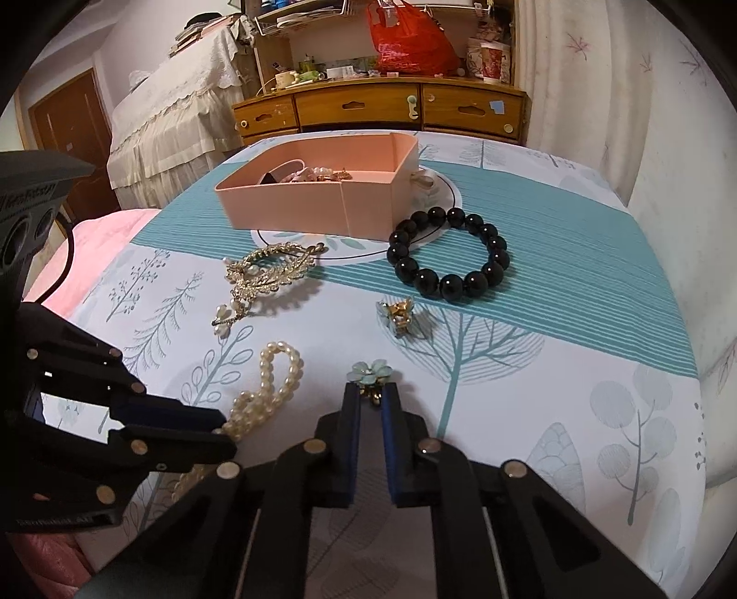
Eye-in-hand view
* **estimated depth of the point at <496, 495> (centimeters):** 6.2
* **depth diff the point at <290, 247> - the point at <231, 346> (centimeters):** 4.5
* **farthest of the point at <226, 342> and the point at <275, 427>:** point at <226, 342>
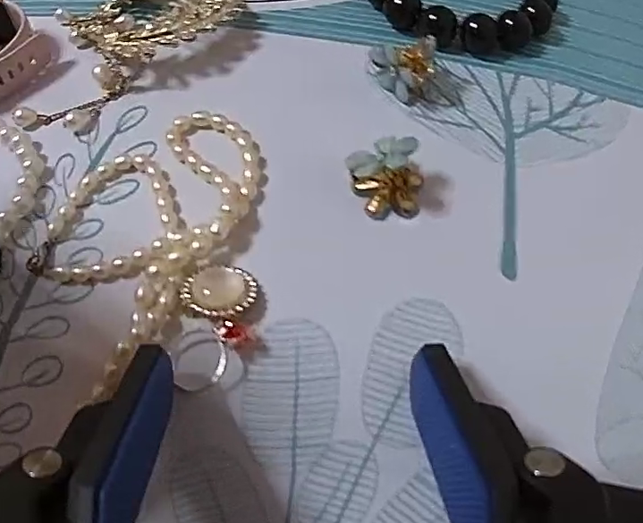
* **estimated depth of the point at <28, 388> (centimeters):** 12.9
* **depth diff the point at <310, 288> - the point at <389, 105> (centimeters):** -3.3
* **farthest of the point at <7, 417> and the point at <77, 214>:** point at <77, 214>
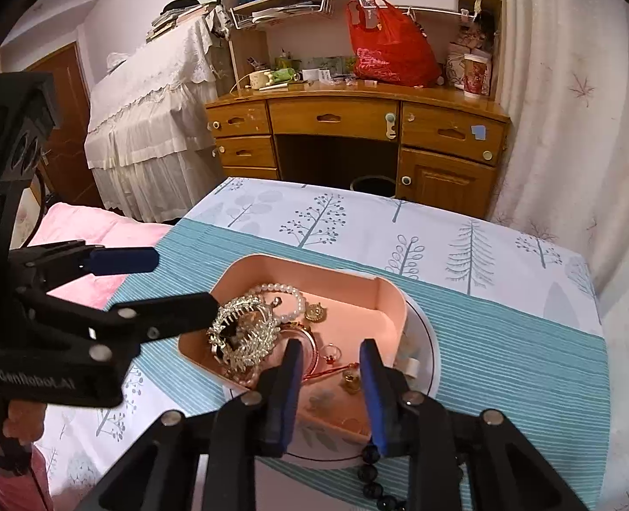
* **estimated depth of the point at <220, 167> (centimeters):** 131.5
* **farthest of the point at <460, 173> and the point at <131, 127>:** point at <131, 127>
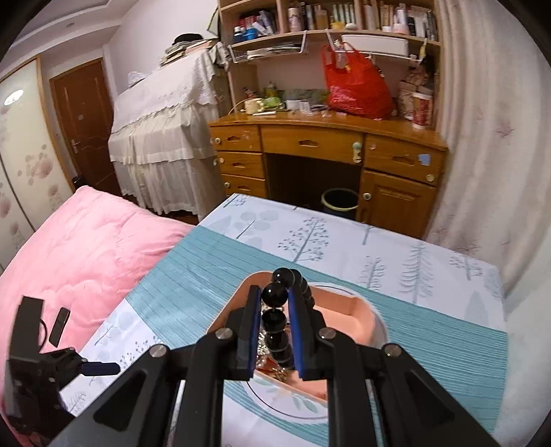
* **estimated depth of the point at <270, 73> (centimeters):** 124.3
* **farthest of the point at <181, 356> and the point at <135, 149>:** point at <135, 149>
